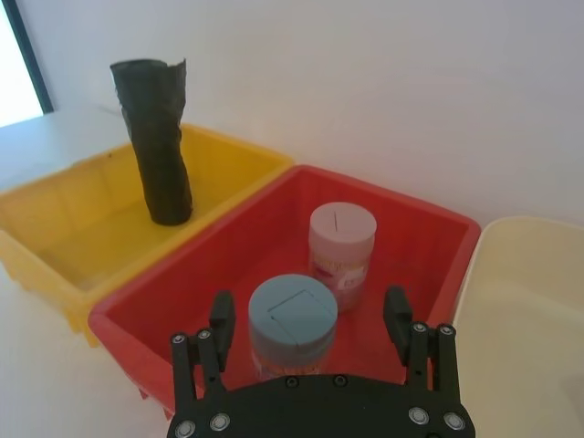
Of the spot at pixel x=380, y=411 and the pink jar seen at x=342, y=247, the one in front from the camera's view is the spot at pixel x=380, y=411.
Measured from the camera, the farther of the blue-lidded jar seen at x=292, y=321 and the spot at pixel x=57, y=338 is the spot at pixel x=57, y=338.
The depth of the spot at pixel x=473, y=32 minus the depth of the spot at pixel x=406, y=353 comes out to 125 millimeters.
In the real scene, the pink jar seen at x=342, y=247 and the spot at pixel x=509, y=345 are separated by 140 millimeters, point to point.
